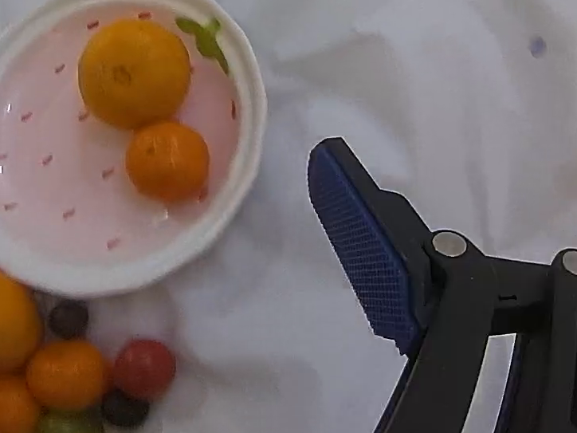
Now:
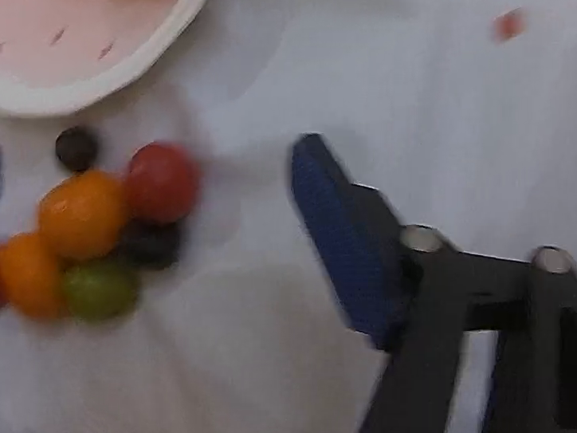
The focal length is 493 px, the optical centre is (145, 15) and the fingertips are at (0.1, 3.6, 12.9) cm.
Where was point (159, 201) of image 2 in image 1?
[139, 381]
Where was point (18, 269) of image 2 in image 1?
[1, 408]
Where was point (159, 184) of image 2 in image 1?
[141, 369]
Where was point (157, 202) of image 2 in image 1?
[136, 381]
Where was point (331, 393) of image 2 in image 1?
out of view
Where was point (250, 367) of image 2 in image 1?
out of view
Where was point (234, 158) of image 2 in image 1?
[210, 363]
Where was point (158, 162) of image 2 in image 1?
[144, 352]
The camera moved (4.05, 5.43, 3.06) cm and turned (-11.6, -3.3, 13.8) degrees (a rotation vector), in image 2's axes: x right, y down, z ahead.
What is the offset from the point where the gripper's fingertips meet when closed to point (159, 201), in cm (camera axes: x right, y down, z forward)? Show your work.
Same point in image 1: (139, 381)
Lens distortion: too large to triangulate
Estimated depth ≈ 18.1 cm
Right of the camera ≈ 0.6 cm
Down from the camera ≈ 7.2 cm
Offset = (right, down, depth) − fingertips = (0.6, 7.2, 18.1) − (0.1, 3.6, 12.9) = (0.5, 3.6, 5.2) cm
Between the fingers? no
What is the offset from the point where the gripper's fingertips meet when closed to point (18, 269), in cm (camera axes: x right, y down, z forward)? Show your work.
Same point in image 1: (1, 408)
Lens distortion: large, but it has little effect on this depth
Corrected for the turn = (1, 408) rotated by (11.6, 3.3, -13.8) degrees = (120, 280)
Parallax in x = 120 − 18 = 102 px
Pixels from centre = 120 − 145 = -25 px
Depth = (focal length × move right − pixels from centre × move ahead) / parallax = (493 × 4.05 − (-25) × 3.06) / 102 = (1996.65 − (-76.5)) / 102 = 2073.15 / 102 = 20.3 cm
Right of the camera ≈ -5.9 cm
Down from the camera ≈ 11.8 cm
Offset = (right, down, depth) − fingertips = (-5.9, 11.8, 20.3) − (0.1, 3.6, 12.9) = (-6.0, 8.2, 7.4) cm
Between the fingers? no
